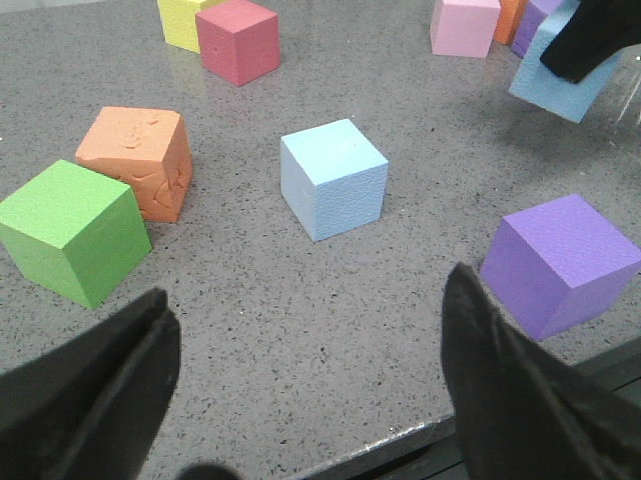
From where this photo was taken, how far away is the spot at column 486, row 239?
Approximately 38 centimeters
Please give distance of the spot at column 286, row 22 from the spot at column 163, row 268.
Approximately 40 centimeters
the spot at column 286, row 22 or the spot at column 345, row 283 nearer to camera
The spot at column 345, row 283
Which object, the spot at column 436, row 96 or the spot at column 411, row 241, has more distance to the camera?
The spot at column 436, row 96
